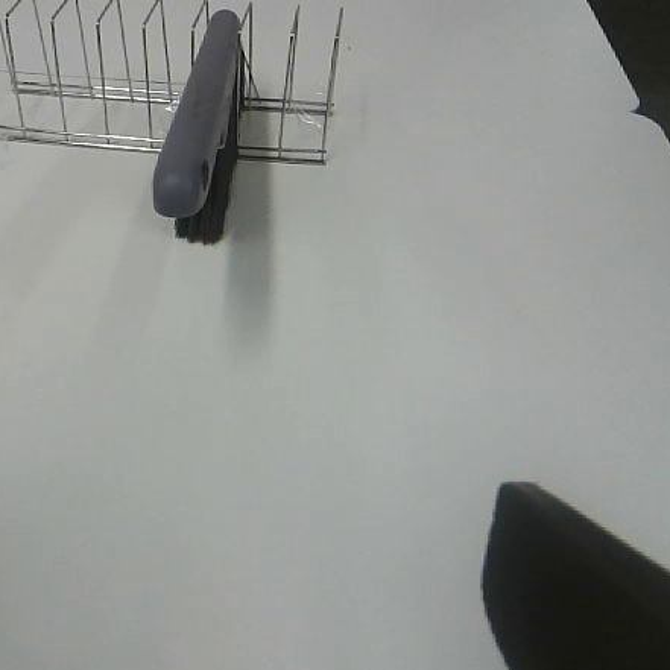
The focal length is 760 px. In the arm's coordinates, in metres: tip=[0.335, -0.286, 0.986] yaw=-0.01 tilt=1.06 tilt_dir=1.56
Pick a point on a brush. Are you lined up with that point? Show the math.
Brush: pixel (202, 128)
Spot straight below the gripper: below the image
Gap right in the image ≈ -0.011 m
Gap up in the image ≈ 0.316 m
Image right, in the arm's axes = (cos(yaw), sin(yaw)) = (cos(-0.01), sin(-0.01)) = (1.000, -0.010)
Image up, in the arm's axes = (-sin(yaw), cos(yaw)) = (0.010, 1.000)
Move = gap right × image right + gap up × image up = -0.011 × (1.000, -0.010) + 0.316 × (0.010, 1.000) = (-0.008, 0.316) m
Target = tip + move = (0.335, -0.286) + (-0.008, 0.316) = (0.327, 0.030) m
Distance to move = √((-0.008)² + 0.316²) = 0.316 m
Lined up (within 0.02 m)? 0.316 ≥ 0.02, so no
